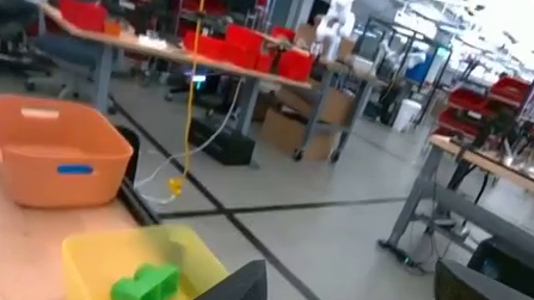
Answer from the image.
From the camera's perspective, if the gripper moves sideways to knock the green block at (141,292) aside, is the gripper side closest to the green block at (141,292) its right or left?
Left
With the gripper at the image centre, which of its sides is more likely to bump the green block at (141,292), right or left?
Left
